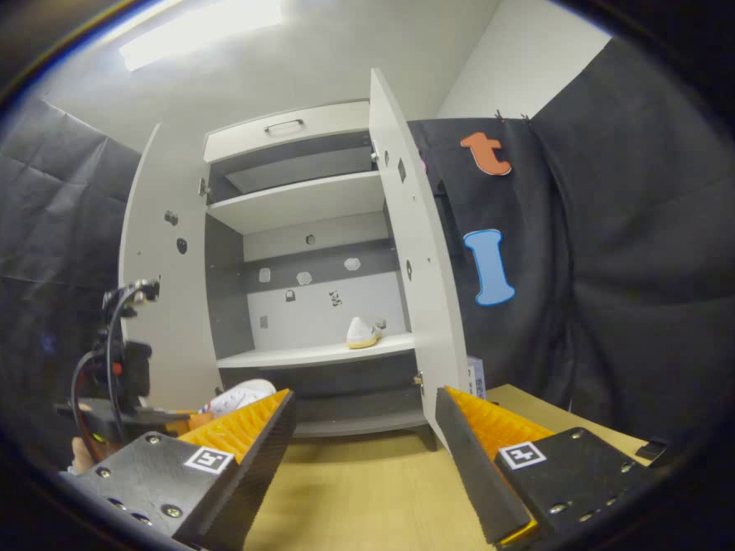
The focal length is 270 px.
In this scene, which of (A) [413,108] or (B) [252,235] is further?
(A) [413,108]

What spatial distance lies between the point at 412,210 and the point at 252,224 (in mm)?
640

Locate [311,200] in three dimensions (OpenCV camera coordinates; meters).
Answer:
(-0.163, -0.250, 0.745)

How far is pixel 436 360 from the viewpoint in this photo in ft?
1.27

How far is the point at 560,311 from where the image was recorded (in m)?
0.93

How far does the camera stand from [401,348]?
552 millimetres

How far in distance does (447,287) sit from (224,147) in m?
0.78

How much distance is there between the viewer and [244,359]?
22.72 inches

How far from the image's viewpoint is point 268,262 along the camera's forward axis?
0.88 m

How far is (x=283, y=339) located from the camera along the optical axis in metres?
0.85

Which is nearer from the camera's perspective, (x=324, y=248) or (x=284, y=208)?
(x=284, y=208)

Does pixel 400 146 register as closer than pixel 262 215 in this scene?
Yes

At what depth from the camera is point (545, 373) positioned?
91.4 cm

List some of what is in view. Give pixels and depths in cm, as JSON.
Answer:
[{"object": "cabinet", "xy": [307, 355], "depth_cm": 55.7}, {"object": "held shoe", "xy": [239, 395], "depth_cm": 34.6}, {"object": "shelved shoe", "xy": [362, 333], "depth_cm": 57.7}]

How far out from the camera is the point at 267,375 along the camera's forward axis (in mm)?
785

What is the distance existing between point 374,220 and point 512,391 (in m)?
0.91

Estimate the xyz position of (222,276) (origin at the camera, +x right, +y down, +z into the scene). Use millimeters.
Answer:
(-425, 1, 700)

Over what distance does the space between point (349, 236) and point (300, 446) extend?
781 millimetres
